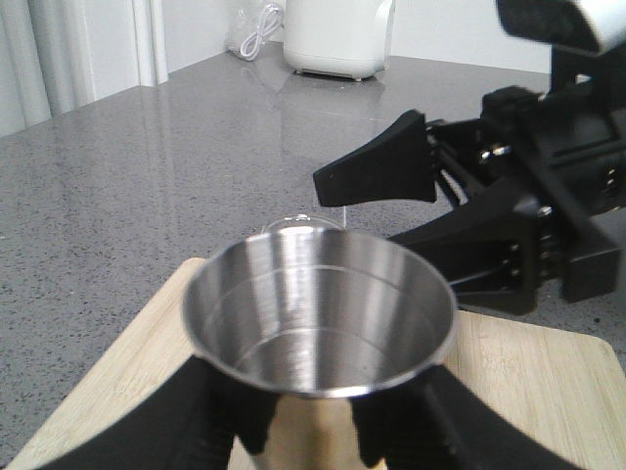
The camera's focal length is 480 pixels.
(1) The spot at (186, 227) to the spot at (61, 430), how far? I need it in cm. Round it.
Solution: The segment joining the spot at (186, 227) and the spot at (61, 430) has a length of 22 cm.
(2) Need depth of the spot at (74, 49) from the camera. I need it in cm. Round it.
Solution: The distance between the lens and the spot at (74, 49) is 66 cm.
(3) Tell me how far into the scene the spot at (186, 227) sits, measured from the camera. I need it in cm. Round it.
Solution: The spot at (186, 227) lies at roughly 41 cm from the camera.
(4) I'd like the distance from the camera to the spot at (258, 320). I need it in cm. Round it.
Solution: In this image, the depth of the spot at (258, 320) is roughly 11 cm.
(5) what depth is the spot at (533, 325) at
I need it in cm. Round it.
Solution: The spot at (533, 325) appears at a camera distance of 30 cm.
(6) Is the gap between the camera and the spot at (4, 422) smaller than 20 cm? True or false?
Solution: false
